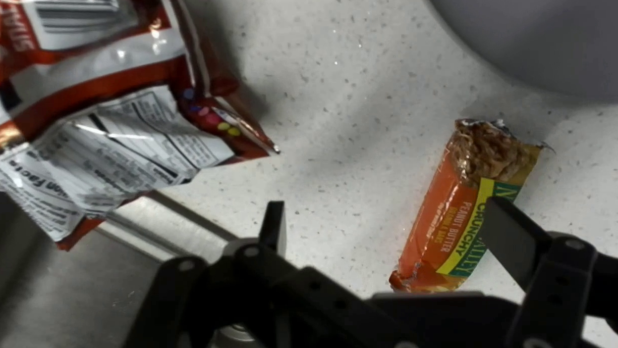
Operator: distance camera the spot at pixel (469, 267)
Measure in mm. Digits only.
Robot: 220
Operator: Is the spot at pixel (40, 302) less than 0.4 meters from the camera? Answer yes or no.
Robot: yes
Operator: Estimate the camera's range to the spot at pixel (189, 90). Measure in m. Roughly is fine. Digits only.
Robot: 0.17
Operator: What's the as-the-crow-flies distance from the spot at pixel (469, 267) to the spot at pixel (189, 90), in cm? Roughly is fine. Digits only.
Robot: 19
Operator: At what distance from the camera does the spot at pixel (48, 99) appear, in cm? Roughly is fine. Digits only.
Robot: 14
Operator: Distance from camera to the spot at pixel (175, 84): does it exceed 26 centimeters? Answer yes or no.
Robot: no
